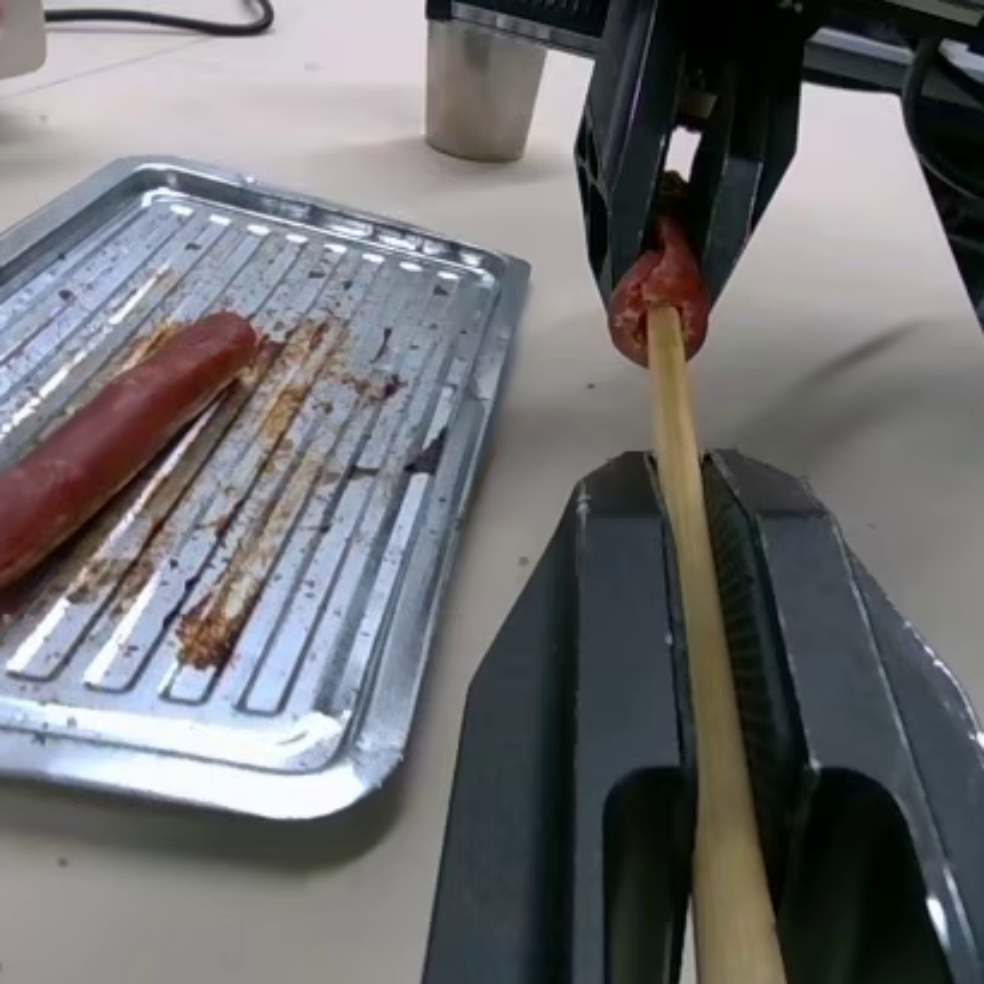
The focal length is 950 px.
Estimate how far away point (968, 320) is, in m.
0.375
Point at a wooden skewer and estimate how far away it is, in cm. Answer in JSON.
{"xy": [733, 903], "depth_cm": 6.2}
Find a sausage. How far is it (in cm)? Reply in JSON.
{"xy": [22, 517], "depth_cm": 16.9}
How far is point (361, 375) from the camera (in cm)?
25.0
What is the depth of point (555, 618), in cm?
7.2
